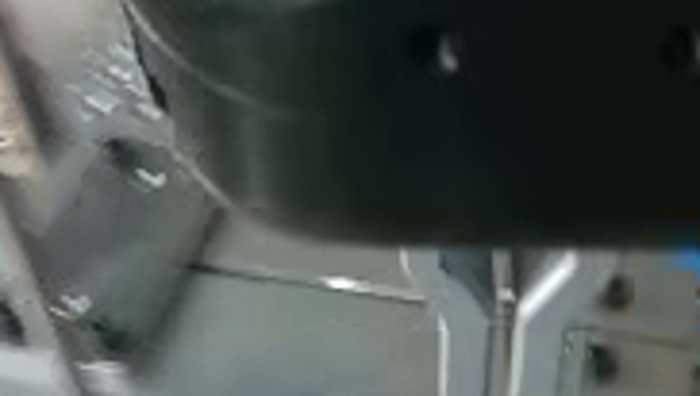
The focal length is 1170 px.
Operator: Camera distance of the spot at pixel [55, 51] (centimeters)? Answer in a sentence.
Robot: The spot at pixel [55, 51] is at a depth of 46.5 centimeters.
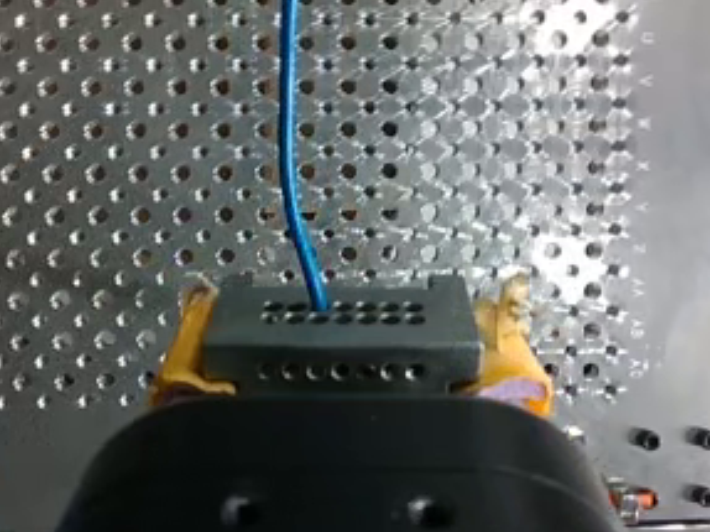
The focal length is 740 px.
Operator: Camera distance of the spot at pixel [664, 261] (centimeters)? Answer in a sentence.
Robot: The spot at pixel [664, 261] is at a depth of 36.9 centimeters.
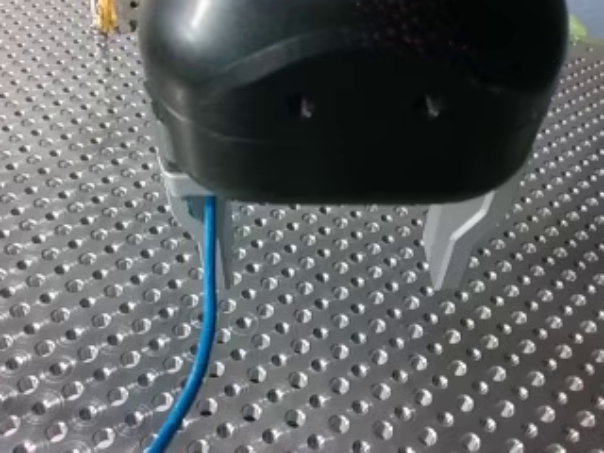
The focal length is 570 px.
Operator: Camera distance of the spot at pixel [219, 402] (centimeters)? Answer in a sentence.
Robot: The spot at pixel [219, 402] is at a depth of 25.9 centimeters.
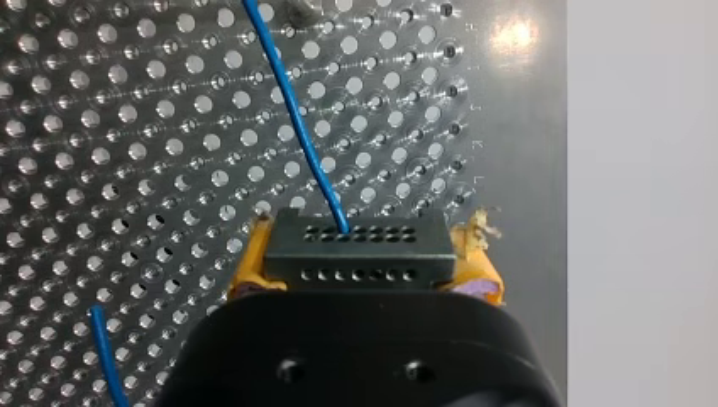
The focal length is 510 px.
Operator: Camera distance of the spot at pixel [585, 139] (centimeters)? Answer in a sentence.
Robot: The spot at pixel [585, 139] is at a depth of 28.5 centimeters.
